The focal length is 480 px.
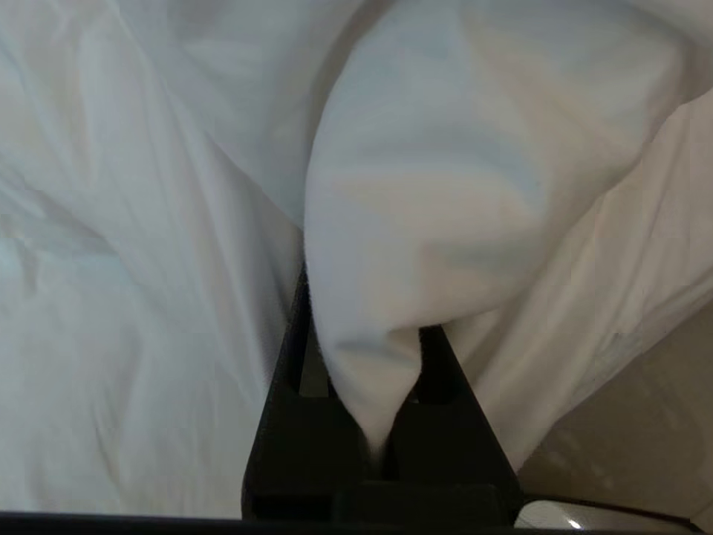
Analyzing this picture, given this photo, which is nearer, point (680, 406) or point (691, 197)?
point (691, 197)

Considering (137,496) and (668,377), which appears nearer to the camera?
(137,496)

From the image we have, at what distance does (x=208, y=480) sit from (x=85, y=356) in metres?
0.088

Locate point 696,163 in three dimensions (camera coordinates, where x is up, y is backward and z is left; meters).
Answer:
(0.057, -0.284, -0.186)

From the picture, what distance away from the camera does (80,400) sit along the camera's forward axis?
224 mm

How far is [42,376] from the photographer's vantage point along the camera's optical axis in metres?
0.229

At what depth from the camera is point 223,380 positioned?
0.230 m

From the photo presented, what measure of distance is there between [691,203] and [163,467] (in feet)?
1.020

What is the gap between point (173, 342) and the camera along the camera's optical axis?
0.234 m

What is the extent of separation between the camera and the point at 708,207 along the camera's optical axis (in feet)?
0.940

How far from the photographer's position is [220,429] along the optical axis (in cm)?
22.5

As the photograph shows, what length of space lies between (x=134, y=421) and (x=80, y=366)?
0.135 feet

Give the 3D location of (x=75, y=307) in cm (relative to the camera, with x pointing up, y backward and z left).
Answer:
(-2.1, -24.1, 14.9)

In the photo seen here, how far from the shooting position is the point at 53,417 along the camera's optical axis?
8.74 inches

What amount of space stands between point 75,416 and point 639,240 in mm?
301

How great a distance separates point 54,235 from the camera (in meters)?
0.255

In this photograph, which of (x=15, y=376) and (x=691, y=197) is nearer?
(x=15, y=376)
